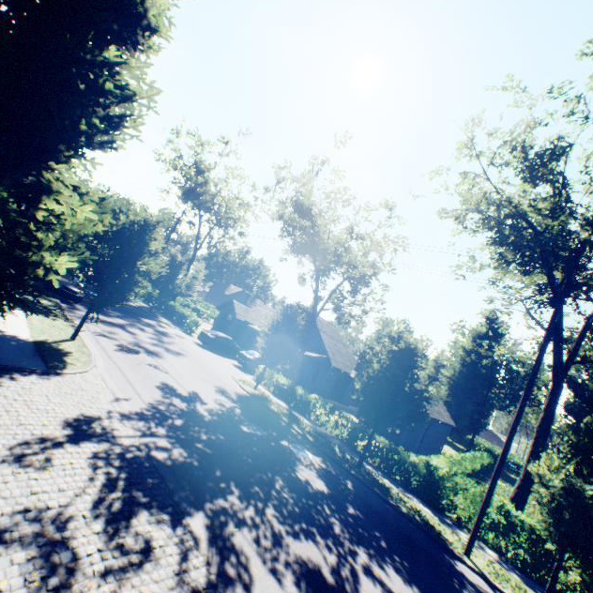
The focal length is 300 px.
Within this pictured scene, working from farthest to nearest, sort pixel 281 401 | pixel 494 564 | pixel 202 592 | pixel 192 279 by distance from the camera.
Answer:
pixel 192 279 > pixel 281 401 > pixel 494 564 > pixel 202 592

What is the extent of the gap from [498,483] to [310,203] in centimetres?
3393

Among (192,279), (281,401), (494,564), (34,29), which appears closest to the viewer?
(34,29)

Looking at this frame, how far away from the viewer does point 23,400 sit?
7.18 meters

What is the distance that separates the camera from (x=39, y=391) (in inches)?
308

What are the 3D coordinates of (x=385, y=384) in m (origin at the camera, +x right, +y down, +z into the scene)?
(4.32, 4.29, 14.63)

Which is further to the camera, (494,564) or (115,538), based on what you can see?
(494,564)

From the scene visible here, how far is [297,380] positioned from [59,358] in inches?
982

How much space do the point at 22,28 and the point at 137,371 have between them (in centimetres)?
1104

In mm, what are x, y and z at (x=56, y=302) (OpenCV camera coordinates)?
(-13501, 356, 16903)

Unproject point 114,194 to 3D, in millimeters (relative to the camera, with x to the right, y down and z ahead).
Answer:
(-10924, -6079, 17991)

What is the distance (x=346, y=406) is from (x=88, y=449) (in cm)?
3020

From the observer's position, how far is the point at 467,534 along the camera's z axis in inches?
497

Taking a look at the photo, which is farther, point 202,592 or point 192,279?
point 192,279

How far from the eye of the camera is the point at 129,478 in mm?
6305

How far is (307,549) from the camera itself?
690cm

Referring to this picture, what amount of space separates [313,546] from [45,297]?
1826 cm

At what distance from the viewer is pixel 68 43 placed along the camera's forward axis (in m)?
6.79

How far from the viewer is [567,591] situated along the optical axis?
39.5 ft

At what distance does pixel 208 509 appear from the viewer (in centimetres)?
663

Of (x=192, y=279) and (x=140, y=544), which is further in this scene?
(x=192, y=279)

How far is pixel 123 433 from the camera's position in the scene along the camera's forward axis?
25.8 feet

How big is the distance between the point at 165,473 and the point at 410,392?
11.4 meters
